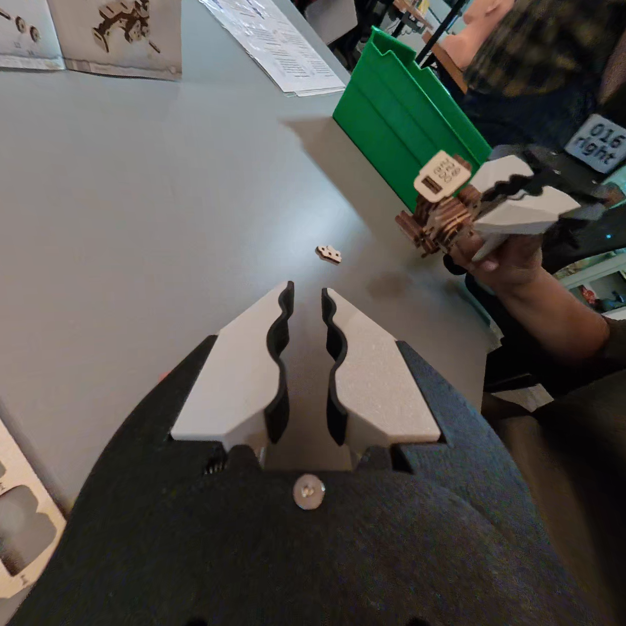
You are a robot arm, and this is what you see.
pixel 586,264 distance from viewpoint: 330.3 cm.
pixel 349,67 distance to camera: 266.4 cm.
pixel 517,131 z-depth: 85.7 cm.
